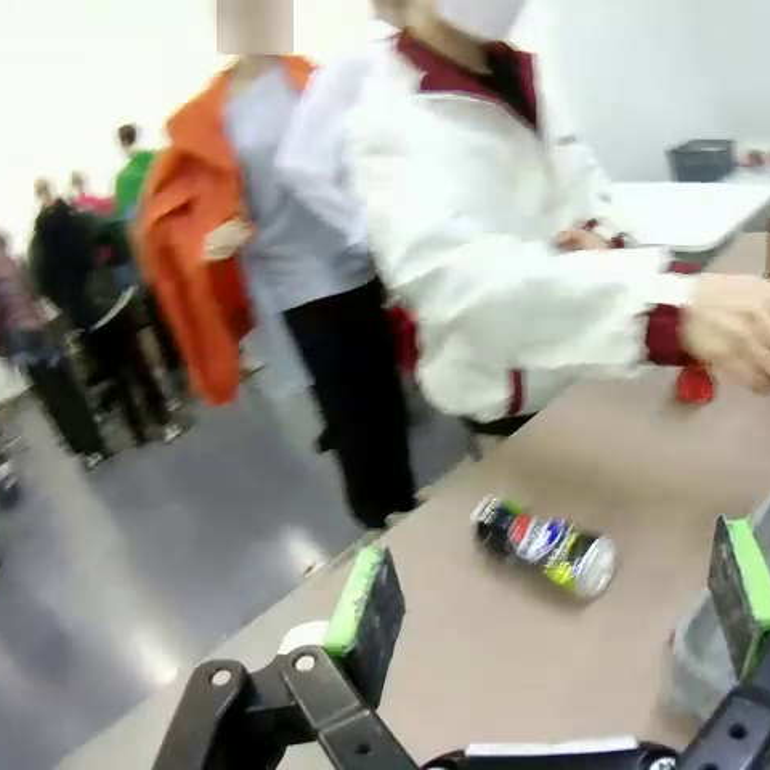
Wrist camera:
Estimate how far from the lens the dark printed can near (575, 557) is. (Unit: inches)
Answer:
17.7 in
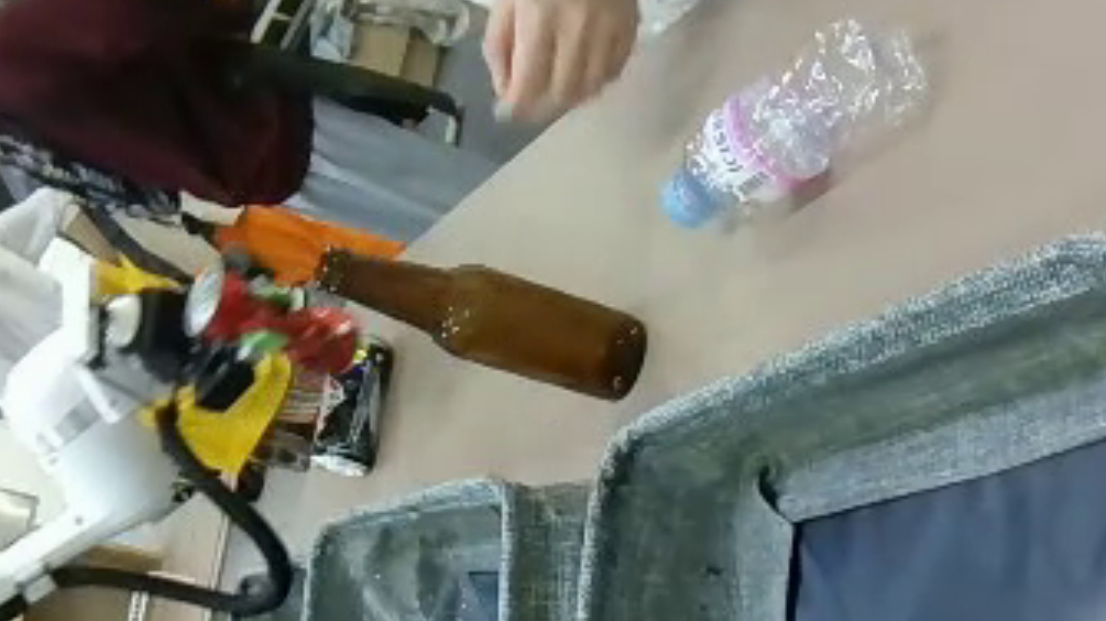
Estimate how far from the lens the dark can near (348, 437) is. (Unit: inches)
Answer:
43.5 in
